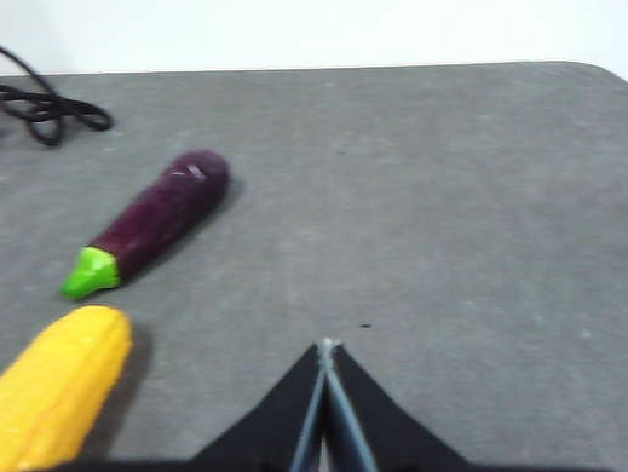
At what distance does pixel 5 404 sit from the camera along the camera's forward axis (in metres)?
0.214

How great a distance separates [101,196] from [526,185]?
34.6 cm

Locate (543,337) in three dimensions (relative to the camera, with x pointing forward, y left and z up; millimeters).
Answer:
(298, -127, -56)

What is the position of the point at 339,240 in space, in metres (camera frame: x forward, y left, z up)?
(0.384, -0.018, -0.003)

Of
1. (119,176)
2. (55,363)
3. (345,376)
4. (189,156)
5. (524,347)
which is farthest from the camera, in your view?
(119,176)

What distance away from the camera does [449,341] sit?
296mm

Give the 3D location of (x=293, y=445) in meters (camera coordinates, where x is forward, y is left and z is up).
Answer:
(0.082, 0.003, -0.032)

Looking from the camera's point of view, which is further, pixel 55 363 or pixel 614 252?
pixel 614 252

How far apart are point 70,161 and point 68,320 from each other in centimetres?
27.8

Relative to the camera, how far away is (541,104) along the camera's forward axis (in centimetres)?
60.8

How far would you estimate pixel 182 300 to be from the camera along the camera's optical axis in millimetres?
331

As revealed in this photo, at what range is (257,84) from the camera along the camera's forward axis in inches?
27.08

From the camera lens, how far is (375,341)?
0.297 m

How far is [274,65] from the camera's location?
0.737 metres

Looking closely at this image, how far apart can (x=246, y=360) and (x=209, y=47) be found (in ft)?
1.777

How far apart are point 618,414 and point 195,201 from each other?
286 mm

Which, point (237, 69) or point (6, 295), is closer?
point (6, 295)

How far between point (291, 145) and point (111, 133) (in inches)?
7.21

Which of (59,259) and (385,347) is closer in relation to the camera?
(385,347)

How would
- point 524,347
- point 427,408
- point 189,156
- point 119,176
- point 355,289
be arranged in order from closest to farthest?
1. point 427,408
2. point 524,347
3. point 355,289
4. point 189,156
5. point 119,176

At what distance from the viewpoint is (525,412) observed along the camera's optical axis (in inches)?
10.06

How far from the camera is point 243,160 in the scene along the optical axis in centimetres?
50.0

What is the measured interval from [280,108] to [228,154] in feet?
0.426
